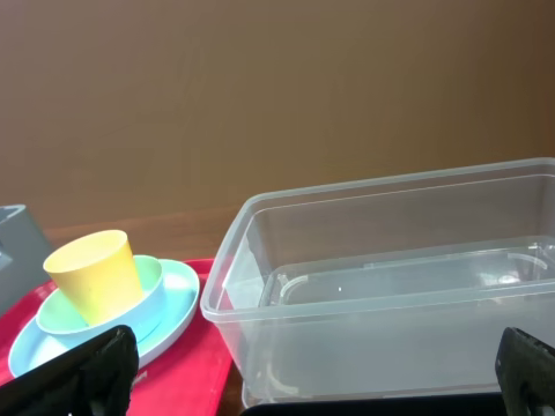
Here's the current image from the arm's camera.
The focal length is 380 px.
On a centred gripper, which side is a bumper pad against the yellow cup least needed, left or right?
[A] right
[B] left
A
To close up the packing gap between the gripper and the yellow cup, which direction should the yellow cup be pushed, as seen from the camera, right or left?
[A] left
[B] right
B
